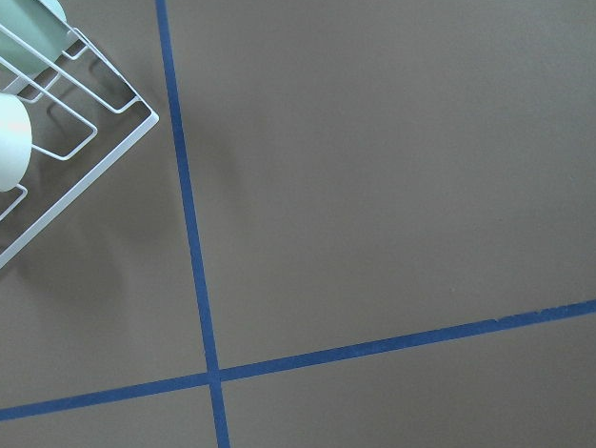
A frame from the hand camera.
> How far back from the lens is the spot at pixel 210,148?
40.4 cm
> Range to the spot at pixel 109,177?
41.2 cm
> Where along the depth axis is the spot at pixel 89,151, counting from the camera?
41.8 cm
